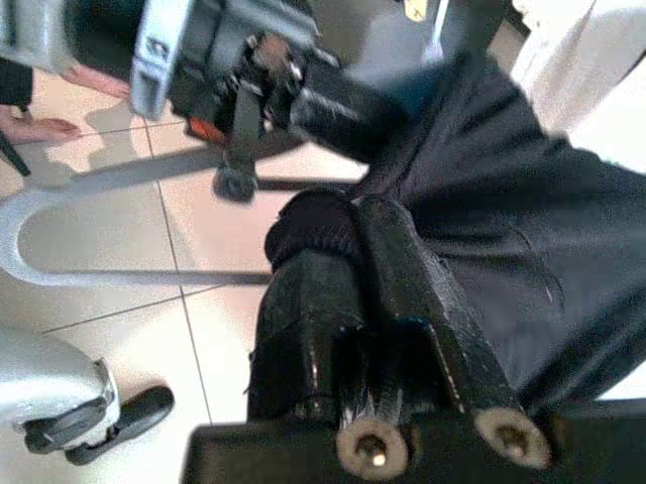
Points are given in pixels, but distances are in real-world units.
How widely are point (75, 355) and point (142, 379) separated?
370mm

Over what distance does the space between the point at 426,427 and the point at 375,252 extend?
1.10 inches

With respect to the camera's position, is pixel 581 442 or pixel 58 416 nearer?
pixel 581 442

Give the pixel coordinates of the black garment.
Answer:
[483, 203]

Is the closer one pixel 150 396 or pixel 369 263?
pixel 369 263

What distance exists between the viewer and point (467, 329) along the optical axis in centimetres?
6.2

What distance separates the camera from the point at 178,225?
0.914 meters

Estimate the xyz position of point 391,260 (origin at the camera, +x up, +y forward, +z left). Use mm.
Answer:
(-4, 67, -11)

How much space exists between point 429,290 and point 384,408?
21 millimetres

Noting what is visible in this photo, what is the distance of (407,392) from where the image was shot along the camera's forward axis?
0.063 m

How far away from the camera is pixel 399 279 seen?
6.4 cm

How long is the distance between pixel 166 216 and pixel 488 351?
37.21 inches

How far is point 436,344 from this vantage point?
59 millimetres

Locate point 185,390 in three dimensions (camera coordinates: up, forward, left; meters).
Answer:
(-0.287, 0.751, 0.261)

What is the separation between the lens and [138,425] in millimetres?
691

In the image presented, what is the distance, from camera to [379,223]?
75 mm

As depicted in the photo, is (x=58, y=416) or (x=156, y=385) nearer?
(x=58, y=416)

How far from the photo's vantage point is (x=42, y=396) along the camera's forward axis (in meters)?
0.368
